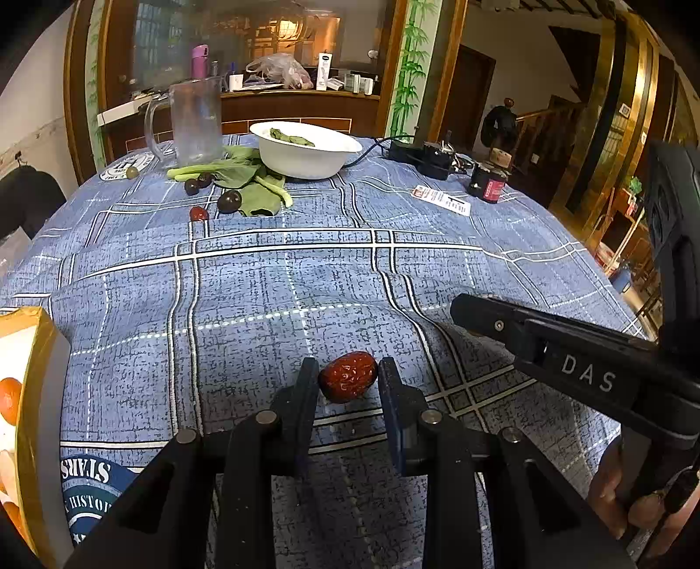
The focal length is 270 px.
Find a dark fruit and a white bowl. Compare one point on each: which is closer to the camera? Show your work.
Dark fruit: at (346, 378), depth ≈ 11.1 cm
White bowl: at (322, 160), depth ≈ 28.8 cm
Comparison: 11.1 < 28.8
Closer to the camera: dark fruit
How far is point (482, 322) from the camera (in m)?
0.125
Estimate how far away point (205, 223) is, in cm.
22.1
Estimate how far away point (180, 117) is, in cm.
26.2
